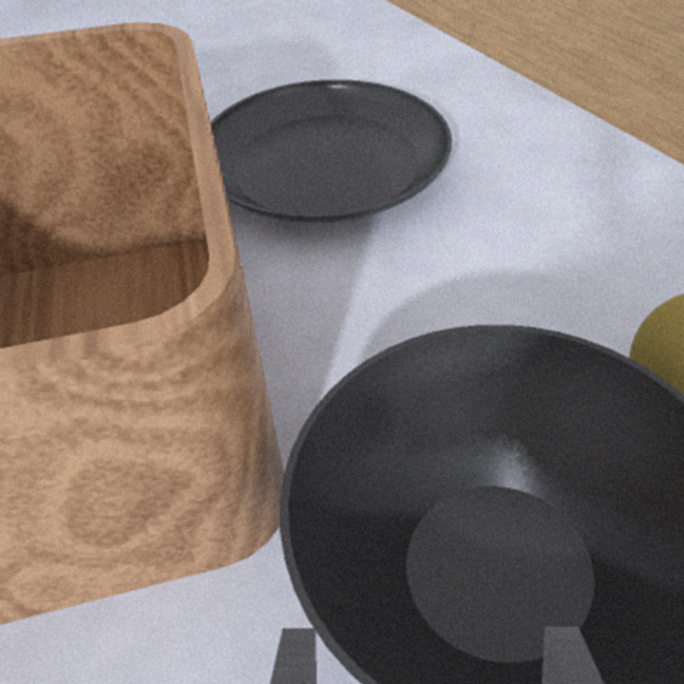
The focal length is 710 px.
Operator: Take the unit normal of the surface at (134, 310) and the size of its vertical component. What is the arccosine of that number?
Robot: 0°
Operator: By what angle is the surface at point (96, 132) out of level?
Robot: 90°
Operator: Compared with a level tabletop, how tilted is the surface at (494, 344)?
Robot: 67°
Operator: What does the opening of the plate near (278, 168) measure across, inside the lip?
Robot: 16.6 cm
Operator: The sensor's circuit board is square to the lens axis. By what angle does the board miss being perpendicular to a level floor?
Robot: 46°
